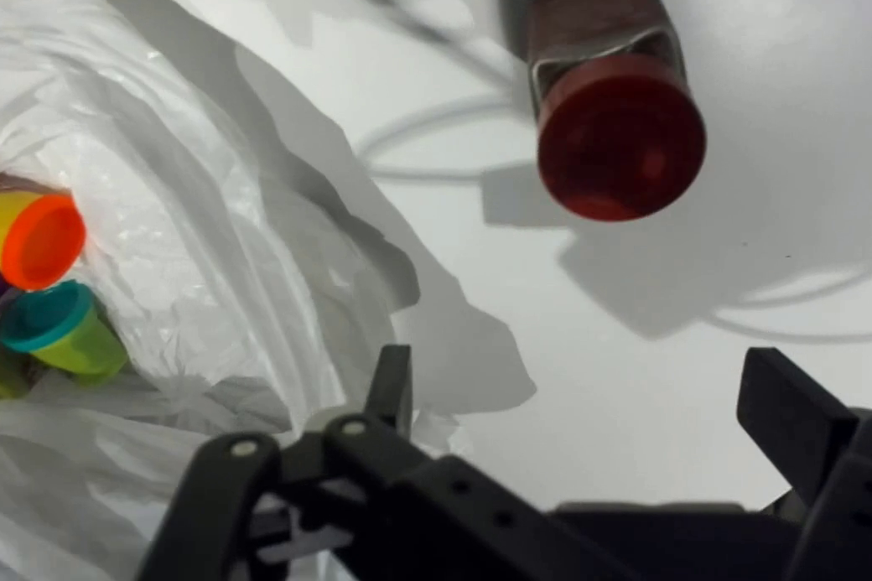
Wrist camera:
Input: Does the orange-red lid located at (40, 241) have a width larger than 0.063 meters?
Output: no
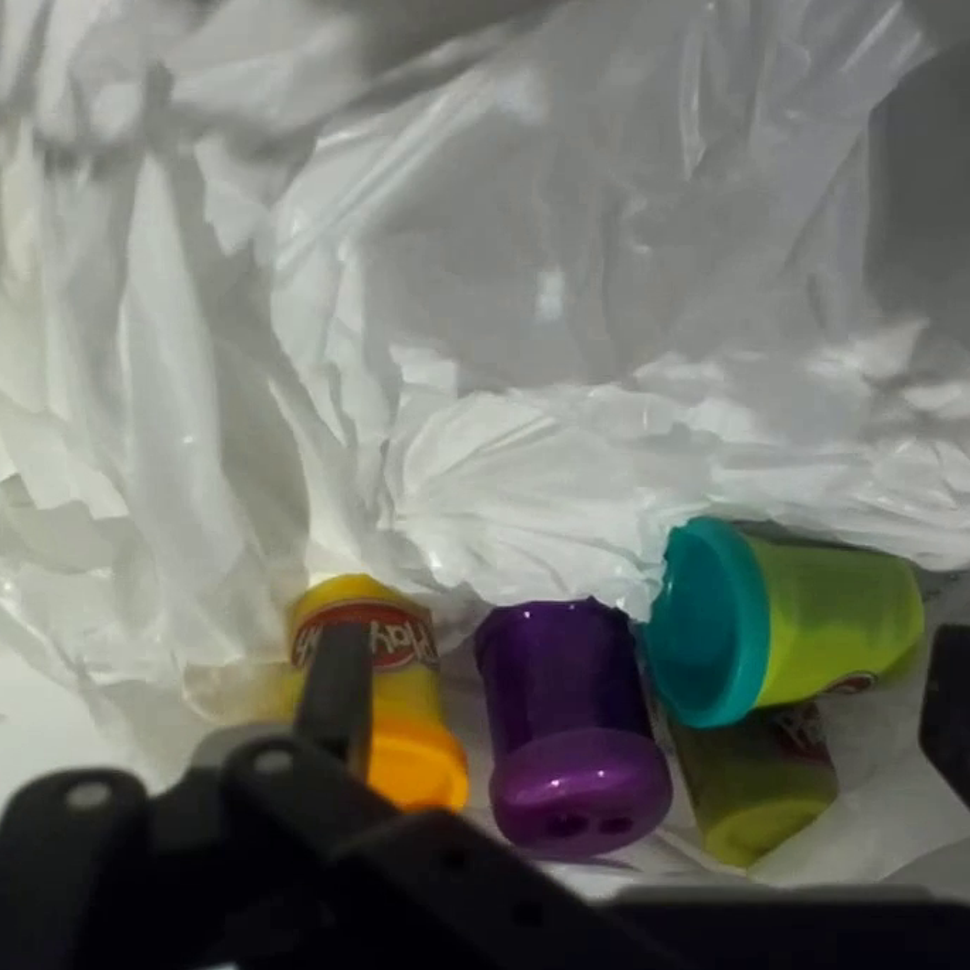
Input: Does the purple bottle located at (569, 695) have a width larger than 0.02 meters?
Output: yes
